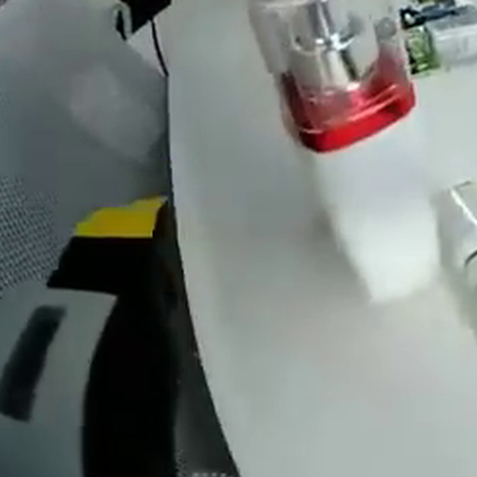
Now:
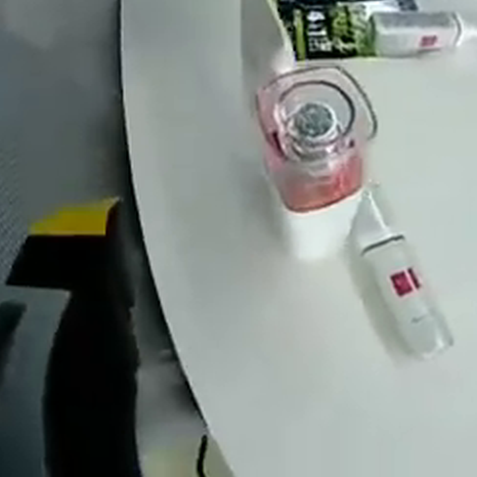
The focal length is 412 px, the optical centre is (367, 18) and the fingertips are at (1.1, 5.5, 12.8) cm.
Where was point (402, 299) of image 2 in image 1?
out of view
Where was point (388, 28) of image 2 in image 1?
[445, 32]
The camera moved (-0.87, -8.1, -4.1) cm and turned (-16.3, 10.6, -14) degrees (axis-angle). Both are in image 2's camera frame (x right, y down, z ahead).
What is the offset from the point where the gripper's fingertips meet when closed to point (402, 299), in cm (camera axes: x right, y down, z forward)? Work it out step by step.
In image 1: out of view, so can't triangulate
Depth ≈ 20.0 cm
Right of the camera ≈ 2.1 cm
Down from the camera ≈ 16.6 cm
From the fingertips = (right, down, depth) - fingertips = (2.1, 16.6, 20.0) - (1.1, 5.5, 12.8) = (1.0, 11.1, 7.2) cm
Between the fingers? no
